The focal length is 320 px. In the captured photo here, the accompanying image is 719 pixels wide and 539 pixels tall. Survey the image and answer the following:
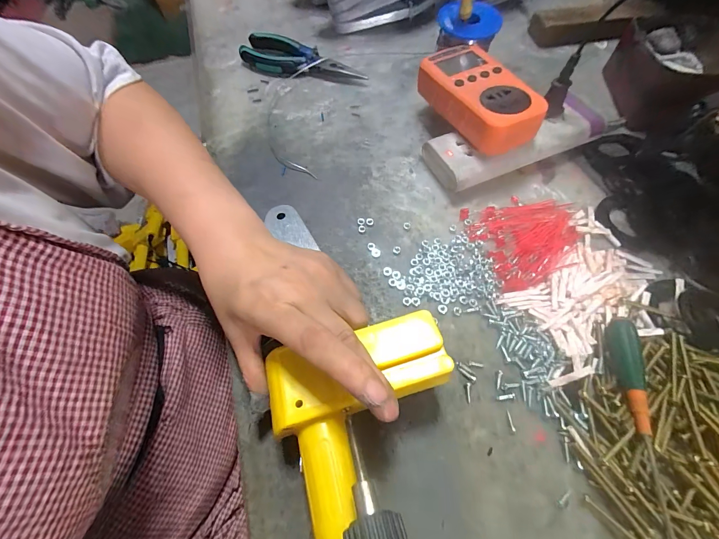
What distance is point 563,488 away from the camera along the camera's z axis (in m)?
0.208

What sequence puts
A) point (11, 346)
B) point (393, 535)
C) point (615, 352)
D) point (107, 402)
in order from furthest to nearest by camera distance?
1. point (615, 352)
2. point (107, 402)
3. point (11, 346)
4. point (393, 535)

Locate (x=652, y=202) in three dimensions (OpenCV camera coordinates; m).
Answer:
(0.263, -0.060, 0.290)

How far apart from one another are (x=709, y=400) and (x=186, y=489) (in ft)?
1.385

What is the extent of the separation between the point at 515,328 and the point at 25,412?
307mm

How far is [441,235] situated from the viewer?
29.5 cm

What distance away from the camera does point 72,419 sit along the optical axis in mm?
187

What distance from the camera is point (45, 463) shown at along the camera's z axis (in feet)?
0.553

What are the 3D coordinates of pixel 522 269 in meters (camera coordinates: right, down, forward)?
(0.137, 0.000, 0.271)

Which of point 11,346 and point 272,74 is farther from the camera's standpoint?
point 272,74

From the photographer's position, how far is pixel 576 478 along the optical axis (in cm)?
21.1

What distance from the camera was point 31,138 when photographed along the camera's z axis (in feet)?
0.682

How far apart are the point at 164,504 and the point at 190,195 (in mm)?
270

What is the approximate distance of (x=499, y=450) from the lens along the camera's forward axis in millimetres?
219

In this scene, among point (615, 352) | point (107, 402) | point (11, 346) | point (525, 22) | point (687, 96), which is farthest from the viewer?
point (525, 22)

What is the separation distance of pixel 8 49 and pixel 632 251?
47.8cm

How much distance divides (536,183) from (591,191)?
0.050 meters

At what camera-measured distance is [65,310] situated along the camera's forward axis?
19.4 centimetres

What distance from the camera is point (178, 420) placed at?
0.299 metres

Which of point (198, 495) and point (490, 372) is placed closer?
point (490, 372)

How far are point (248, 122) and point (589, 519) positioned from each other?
0.443 metres

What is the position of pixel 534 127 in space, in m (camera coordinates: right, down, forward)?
(0.153, -0.125, 0.283)

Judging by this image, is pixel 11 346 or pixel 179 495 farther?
pixel 179 495
